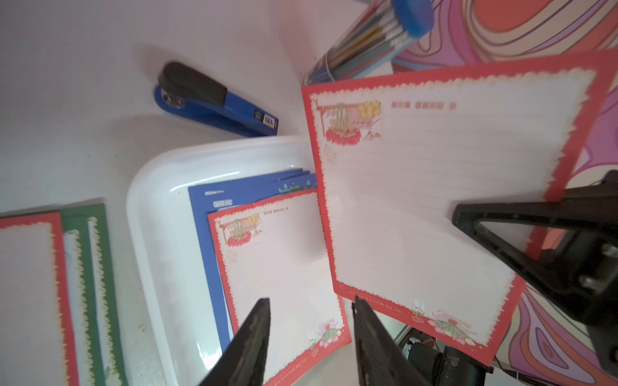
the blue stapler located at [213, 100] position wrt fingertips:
left by 0.113 m, up by 0.062 m, forward by 0.209 m
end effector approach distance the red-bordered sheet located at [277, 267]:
0.175 m
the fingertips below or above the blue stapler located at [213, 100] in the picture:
below
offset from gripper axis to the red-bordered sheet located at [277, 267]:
left by 0.048 m, down by 0.152 m
